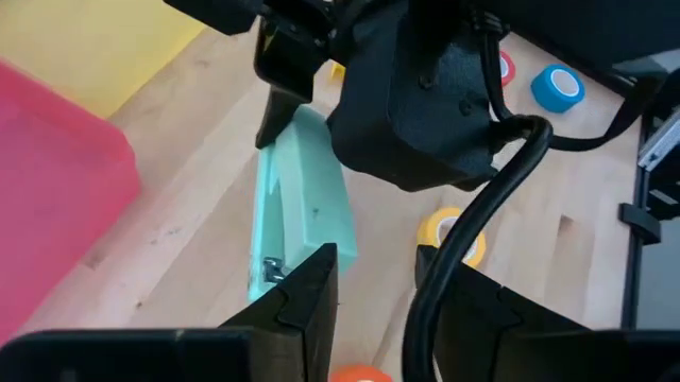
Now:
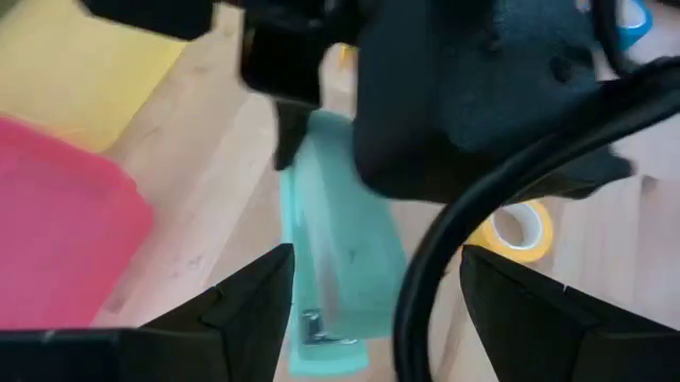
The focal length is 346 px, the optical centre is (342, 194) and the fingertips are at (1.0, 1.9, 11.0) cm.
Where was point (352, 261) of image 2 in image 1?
[315, 217]
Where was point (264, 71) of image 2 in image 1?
[271, 68]
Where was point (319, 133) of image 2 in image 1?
[301, 123]
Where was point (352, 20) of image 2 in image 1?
[346, 48]
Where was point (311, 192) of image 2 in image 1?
[288, 164]
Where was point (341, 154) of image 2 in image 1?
[316, 140]
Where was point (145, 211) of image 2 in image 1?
[135, 180]
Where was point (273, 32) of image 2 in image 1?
[286, 40]
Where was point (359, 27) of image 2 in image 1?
[350, 54]
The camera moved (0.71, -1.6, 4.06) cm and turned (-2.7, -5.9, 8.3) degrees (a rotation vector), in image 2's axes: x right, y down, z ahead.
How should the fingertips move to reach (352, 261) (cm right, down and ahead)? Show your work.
Match in image 1: (315, 217)
Lens distortion: small
With the camera's turn undone = (315, 217) rotated by (2.7, 5.9, -8.3) degrees = (353, 202)
Parallax in y = 202 − 261 = -59 px
Pixels from centre = 202 − 194 = 8 px
Depth = (focal length × move down − pixels from centre × move ahead) ÷ parallax = (346 × (-1.6) − 8 × 4.06) ÷ (-59) = (-553.6 − 32.48) ÷ (-59) = -586.08 ÷ (-59) = 9.9 cm
Right of the camera = (x − centre x) × depth ÷ focal length = (352 − 342) × 9.9 ÷ 346 = 0.3 cm
Down from the camera = (y − centre y) × depth ÷ focal length = (261 − 194) × 9.9 ÷ 346 = 1.9 cm
Offset = (right, down, depth) − fingertips = (0.3, 1.9, 9.9) − (1.0, 1.9, 11.0) = (-0.7, 0.0, -1.1) cm
Between the fingers? yes
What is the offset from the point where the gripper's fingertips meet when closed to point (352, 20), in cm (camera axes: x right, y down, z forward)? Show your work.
Match in image 1: (346, 48)
Lens distortion: small
With the camera's turn undone = (346, 48) rotated by (2.7, 5.9, -8.3) degrees = (359, 26)
Parallax in x = 359 − 352 = 7 px, too small to triangulate
Estimated depth ≈ 10.2 cm
Right of the camera = (x − centre x) × depth ÷ focal length = (352 − 342) × 10.2 ÷ 346 = 0.3 cm
Down from the camera = (y − centre y) × depth ÷ focal length = (20 − 194) × 10.2 ÷ 346 = -5.1 cm
Offset = (right, down, depth) − fingertips = (0.3, -5.1, 10.2) − (1.0, 1.9, 11.0) = (-0.7, -7.0, -0.8) cm
Between the fingers? no
